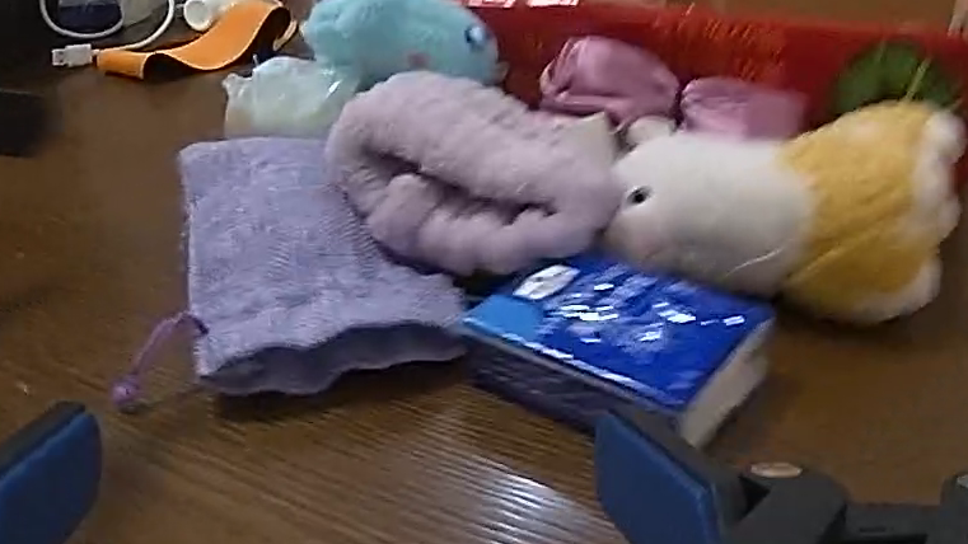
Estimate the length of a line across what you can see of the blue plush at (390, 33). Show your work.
Physical size ~ 8.0 cm
Endpoints: (305, 36), (489, 30)
Size in the image = sqrt((489 - 305)**2 + (36 - 30)**2) = 184 px
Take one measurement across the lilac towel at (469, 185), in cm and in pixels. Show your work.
Physical size ~ 6.3 cm
Endpoints: (445, 270), (497, 90)
Size in the image = sqrt((497 - 445)**2 + (270 - 90)**2) = 187 px
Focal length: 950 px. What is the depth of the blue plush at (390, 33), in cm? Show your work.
Distance = focal length * physical size / size in the image = 950 * 8.0 / 184 = 41.3 cm
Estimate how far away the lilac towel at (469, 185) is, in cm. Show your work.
Distance = focal length * physical size / size in the image = 950 * 6.3 / 187 = 32.0 cm
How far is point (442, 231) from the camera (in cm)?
30.3
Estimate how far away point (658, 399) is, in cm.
22.3
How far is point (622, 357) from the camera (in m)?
0.237
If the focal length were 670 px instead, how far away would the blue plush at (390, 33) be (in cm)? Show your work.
Distance = focal length * physical size / size in the image = 670 * 8.0 / 184 = 29.1 cm
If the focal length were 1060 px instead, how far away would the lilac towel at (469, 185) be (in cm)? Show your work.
Distance = focal length * physical size / size in the image = 1060 * 6.3 / 187 = 35.7 cm
